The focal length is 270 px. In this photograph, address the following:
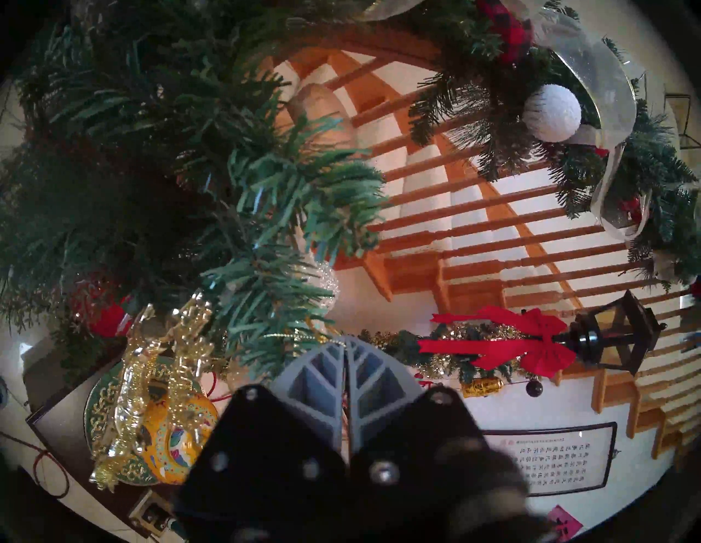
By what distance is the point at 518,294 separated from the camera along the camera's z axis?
0.90 metres

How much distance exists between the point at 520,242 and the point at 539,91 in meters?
0.61

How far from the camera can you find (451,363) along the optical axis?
0.83 m

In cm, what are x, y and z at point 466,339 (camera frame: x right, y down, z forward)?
(37.4, 21.9, 80.0)

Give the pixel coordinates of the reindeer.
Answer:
(134, 385)

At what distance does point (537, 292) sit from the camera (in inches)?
34.66

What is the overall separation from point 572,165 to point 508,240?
51.6 centimetres

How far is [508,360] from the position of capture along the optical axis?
69.2 cm

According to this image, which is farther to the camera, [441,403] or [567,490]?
[567,490]

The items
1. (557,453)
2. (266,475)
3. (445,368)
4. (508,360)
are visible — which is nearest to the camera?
(266,475)

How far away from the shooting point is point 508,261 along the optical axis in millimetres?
843

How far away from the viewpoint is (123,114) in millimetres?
105

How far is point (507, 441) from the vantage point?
104.1cm

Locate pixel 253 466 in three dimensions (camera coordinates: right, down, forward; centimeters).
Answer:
(-2.0, 4.3, 5.2)

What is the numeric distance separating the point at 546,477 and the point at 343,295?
124.6 cm

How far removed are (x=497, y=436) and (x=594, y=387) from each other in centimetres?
46.7

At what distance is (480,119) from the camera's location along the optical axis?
31.6 cm

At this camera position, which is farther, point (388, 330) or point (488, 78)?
point (388, 330)
